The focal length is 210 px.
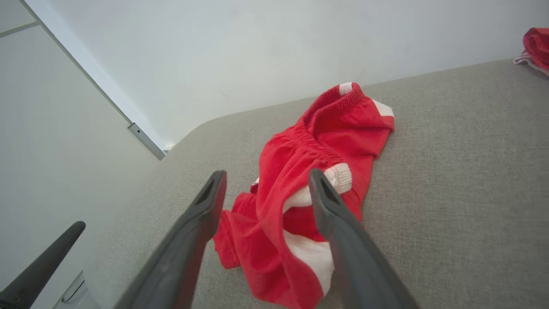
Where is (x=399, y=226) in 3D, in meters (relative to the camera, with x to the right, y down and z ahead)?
(0.102, 0.045, 0.170)

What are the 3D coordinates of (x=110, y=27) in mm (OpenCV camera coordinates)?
(-572, -502, 696)

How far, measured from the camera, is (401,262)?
154 mm

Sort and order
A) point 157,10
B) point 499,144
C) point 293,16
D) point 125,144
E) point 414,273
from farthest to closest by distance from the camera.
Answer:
point 125,144 > point 157,10 > point 293,16 > point 499,144 > point 414,273

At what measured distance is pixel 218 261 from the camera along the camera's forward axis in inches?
9.15

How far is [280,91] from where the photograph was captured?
0.607 metres

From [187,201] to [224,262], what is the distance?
0.528 ft

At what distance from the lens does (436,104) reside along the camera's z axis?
249 millimetres

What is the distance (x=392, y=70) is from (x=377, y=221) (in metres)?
0.421

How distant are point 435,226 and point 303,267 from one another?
0.110 m

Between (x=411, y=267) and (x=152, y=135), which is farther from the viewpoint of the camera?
(x=152, y=135)

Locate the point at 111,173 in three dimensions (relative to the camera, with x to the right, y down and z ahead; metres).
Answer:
(-0.719, 0.010, 0.905)

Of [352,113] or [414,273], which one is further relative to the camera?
[352,113]

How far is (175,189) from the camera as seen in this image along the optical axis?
0.375m

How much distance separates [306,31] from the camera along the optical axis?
1.560 feet

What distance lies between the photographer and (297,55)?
0.521m

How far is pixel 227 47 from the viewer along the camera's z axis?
582mm

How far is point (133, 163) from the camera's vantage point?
38.88 inches

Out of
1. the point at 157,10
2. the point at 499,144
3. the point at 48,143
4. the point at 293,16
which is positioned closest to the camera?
the point at 499,144

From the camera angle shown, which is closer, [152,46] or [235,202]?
[235,202]

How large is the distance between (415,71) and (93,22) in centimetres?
104.5

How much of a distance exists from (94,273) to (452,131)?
555 millimetres

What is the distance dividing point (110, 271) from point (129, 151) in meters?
0.816
